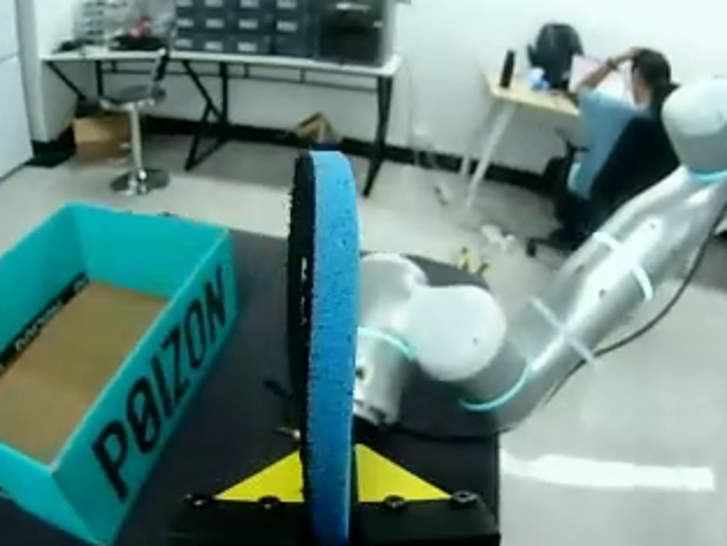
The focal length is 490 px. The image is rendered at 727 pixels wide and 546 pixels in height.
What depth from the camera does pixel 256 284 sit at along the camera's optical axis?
2.606 ft

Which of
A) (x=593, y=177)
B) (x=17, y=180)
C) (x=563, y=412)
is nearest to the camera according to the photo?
(x=563, y=412)

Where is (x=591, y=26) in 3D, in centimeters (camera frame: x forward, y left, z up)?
(245.6, -138.9, 146.5)

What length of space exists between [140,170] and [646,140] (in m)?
2.570

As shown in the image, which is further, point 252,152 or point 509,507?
point 252,152

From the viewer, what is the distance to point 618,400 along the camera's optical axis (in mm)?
1682

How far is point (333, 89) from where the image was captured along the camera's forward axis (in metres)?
3.019

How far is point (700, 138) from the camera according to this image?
0.423 metres

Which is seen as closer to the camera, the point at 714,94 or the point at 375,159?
the point at 714,94

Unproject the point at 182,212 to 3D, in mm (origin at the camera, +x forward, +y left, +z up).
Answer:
(2471, 961, 320)

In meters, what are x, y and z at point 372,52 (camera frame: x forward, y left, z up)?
(2.425, -0.059, 1.172)

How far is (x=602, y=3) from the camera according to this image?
2.360 m

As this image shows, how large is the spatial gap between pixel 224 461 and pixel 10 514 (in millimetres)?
270

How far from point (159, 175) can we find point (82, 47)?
1.192 meters

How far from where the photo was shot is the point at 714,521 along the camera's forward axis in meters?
1.213

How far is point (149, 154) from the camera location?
307.8 centimetres

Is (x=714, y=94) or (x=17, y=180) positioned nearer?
(x=714, y=94)

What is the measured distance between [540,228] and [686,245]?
2340mm

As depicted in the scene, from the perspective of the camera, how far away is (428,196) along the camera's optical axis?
2894mm

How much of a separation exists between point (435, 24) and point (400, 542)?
3020 millimetres

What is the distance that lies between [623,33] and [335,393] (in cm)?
319.9

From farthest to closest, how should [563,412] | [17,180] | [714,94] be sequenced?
[17,180] → [563,412] → [714,94]

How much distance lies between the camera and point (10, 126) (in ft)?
8.349
